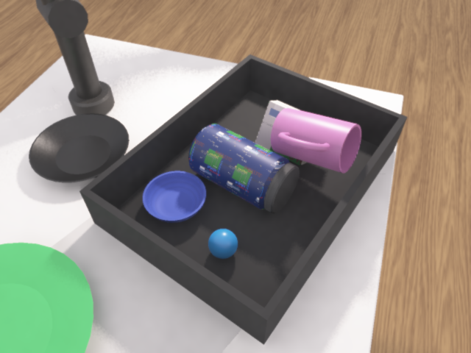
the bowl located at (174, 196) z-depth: 63.6 centimeters
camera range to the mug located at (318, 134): 56.1 centimeters
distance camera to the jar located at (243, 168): 57.9 centimeters
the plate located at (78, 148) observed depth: 71.1 centimeters
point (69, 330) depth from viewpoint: 49.8 centimeters
